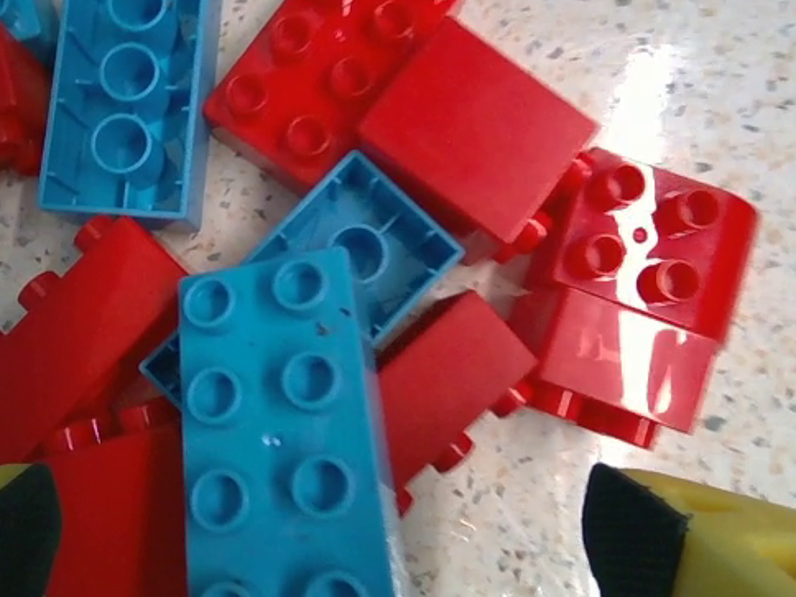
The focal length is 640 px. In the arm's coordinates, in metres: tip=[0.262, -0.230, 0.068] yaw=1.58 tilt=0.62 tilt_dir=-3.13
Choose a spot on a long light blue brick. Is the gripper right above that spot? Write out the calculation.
Long light blue brick: pixel (282, 467)
Going straight down, the gripper lands at: (321, 501)
Error right in the image ≈ -0.007 m
Error up in the image ≈ 0.004 m
Image right, in the arm's axes = (cos(yaw), sin(yaw)) = (cos(1.58), sin(1.58)) = (-0.009, 1.000)
Image up, in the arm's axes = (-sin(yaw), cos(yaw)) = (-1.000, -0.009)
Move = error right × image right + error up × image up = -0.007 × (-0.009, 1.000) + 0.004 × (-1.000, -0.009) = (-0.004, -0.007) m
Target = tip + move = (0.262, -0.230) + (-0.004, -0.007) = (0.258, -0.237) m
Distance to move = √((-0.004)² + (-0.007)²) = 0.008 m
Lined up (within 0.02 m)? 0.008 < 0.02, so yes
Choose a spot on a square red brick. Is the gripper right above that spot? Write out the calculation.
Square red brick: pixel (642, 260)
Going straight down, the gripper lands at: (321, 501)
Error right in the image ≈ 0.067 m
Error up in the image ≈ 0.041 m
Image right, in the arm's axes = (cos(yaw), sin(yaw)) = (cos(1.58), sin(1.58)) = (-0.009, 1.000)
Image up, in the arm's axes = (-sin(yaw), cos(yaw)) = (-1.000, -0.009)
Move = error right × image right + error up × image up = 0.067 × (-0.009, 1.000) + 0.041 × (-1.000, -0.009) = (-0.042, 0.067) m
Target = tip + move = (0.262, -0.230) + (-0.042, 0.067) = (0.220, -0.163) m
Distance to move = √((-0.042)² + 0.067²) = 0.079 m
Lined up (within 0.02 m)? 0.079 ≥ 0.02, so no
